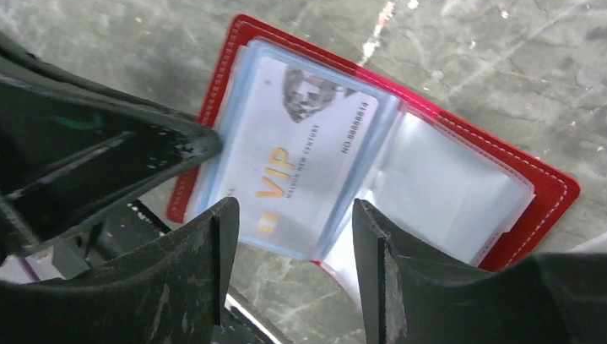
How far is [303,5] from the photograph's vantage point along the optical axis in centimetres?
17.7

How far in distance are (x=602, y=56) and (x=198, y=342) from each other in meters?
0.162

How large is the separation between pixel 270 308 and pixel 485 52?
0.184 metres

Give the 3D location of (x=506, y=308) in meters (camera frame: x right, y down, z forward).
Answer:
(0.022, 0.015, 0.040)

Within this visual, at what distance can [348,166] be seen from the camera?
171 mm

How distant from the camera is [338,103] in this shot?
15.9cm

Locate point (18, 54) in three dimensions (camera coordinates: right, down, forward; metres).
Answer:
(-0.111, -0.046, 0.141)

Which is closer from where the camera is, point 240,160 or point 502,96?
point 502,96

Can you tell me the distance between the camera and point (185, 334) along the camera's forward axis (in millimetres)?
88

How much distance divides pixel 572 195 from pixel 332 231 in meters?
0.103

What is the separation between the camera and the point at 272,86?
0.155 metres

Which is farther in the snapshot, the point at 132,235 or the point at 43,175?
the point at 132,235

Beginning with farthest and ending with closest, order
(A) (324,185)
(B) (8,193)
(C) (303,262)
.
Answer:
(C) (303,262) > (A) (324,185) > (B) (8,193)

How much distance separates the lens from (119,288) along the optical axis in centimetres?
6.2

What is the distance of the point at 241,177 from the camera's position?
17.3 cm

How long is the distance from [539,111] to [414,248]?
0.297 ft

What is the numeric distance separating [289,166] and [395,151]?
49 mm

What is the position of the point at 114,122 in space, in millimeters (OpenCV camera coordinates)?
(-77, -20, 148)

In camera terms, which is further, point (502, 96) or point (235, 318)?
point (235, 318)

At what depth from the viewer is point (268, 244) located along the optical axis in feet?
0.615

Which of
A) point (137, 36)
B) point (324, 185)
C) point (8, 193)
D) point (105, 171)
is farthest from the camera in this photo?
point (137, 36)

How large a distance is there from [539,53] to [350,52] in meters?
0.077

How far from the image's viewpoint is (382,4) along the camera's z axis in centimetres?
15.9
